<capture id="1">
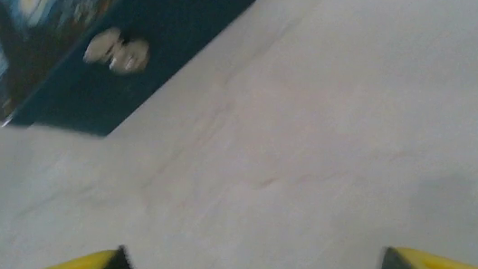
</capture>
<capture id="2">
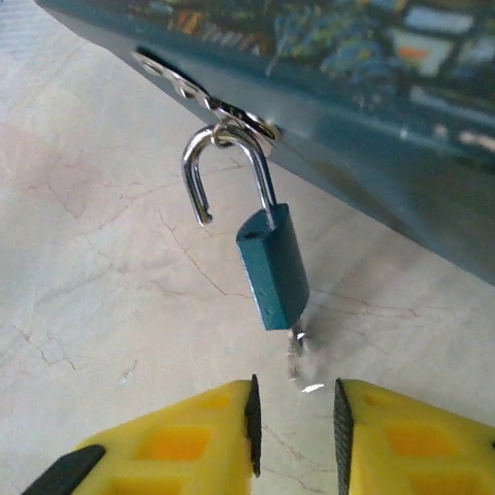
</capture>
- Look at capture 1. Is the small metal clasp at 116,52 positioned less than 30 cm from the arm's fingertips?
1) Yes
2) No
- 1)
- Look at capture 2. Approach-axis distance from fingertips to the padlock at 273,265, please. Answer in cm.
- 1.4 cm
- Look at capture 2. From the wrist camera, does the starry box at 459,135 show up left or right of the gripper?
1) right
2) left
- 1)
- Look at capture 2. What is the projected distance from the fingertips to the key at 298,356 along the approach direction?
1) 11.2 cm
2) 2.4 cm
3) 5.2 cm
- 2)
